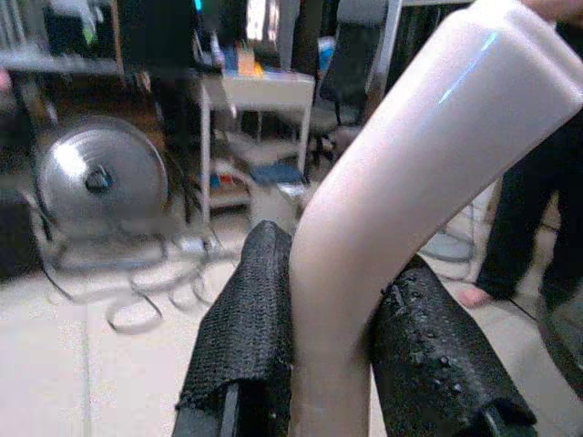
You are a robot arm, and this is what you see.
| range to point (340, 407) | 3.2 in |
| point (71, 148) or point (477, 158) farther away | point (71, 148) |
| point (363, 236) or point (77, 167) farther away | point (77, 167) |
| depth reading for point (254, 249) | 3.1 in |
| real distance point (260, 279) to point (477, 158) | 1.7 in |
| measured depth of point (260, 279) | 2.7 in |
